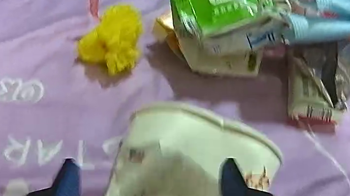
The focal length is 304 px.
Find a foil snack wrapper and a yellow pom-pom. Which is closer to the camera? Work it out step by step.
Foil snack wrapper: pixel (322, 84), depth ≈ 20.0 cm
Yellow pom-pom: pixel (113, 40), depth ≈ 22.0 cm
Depths: 20.0 < 22.0
Closer: foil snack wrapper
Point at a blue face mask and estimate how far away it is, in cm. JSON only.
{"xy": [332, 20], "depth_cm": 16.6}
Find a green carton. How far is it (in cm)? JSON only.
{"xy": [214, 10], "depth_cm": 20.7}
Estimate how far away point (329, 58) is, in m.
0.19
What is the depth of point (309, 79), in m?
0.21
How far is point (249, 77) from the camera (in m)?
0.25
